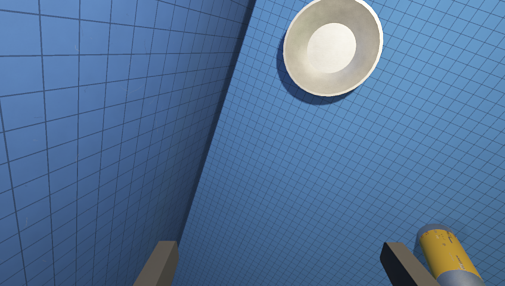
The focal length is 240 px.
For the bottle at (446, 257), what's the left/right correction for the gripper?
26.2 cm to the right
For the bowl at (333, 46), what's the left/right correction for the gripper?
10.7 cm to the right
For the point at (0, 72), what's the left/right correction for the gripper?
21.1 cm to the left
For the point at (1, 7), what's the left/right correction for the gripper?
19.3 cm to the left
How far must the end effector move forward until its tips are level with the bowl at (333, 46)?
approx. 31.5 cm
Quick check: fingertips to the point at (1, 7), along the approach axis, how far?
approx. 12.9 cm
